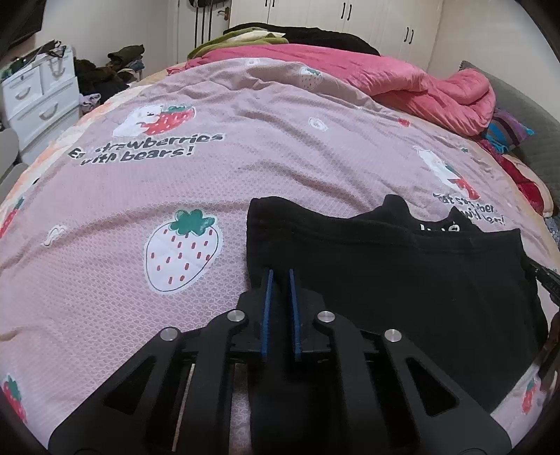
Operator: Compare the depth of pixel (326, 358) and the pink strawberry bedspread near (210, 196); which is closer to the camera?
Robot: pixel (326, 358)
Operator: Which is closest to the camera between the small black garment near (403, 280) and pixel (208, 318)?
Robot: pixel (208, 318)
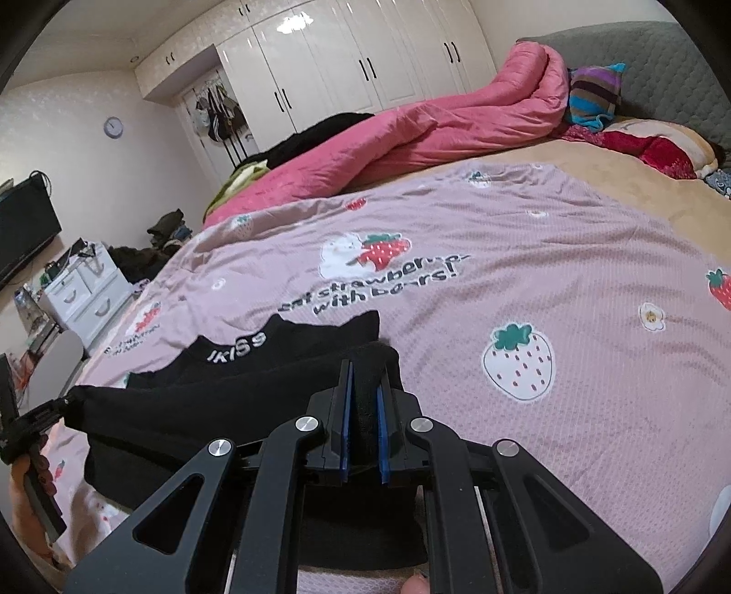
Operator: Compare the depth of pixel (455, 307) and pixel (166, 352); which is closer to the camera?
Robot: pixel (455, 307)
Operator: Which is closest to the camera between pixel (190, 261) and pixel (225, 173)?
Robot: pixel (190, 261)
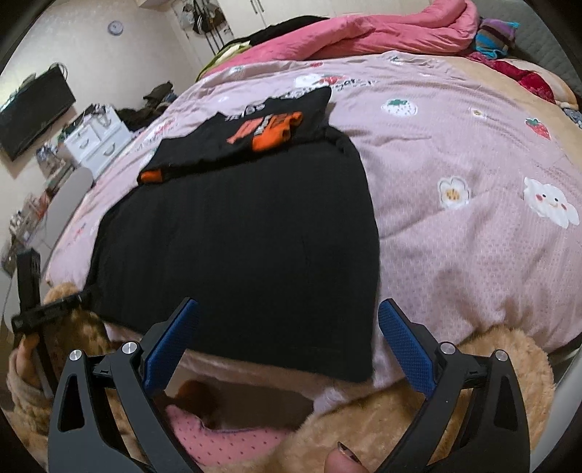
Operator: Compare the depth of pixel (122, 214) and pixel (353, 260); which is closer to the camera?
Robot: pixel (353, 260)
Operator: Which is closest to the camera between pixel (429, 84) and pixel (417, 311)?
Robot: pixel (417, 311)
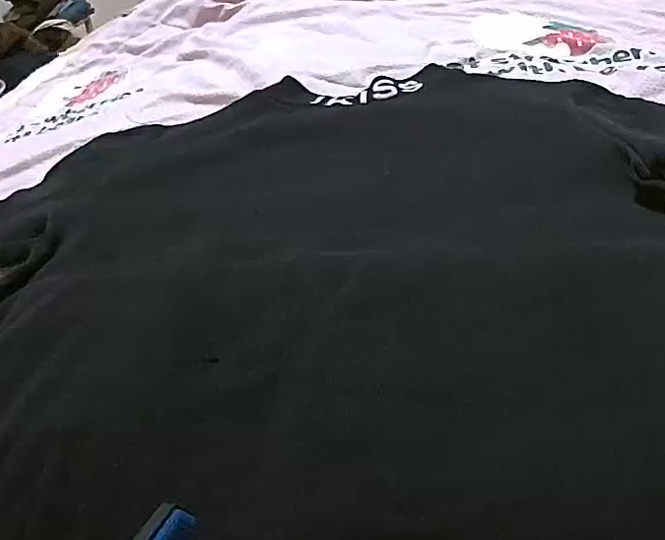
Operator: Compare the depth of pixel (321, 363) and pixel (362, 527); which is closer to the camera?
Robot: pixel (362, 527)
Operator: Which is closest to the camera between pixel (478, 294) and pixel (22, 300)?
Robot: pixel (478, 294)
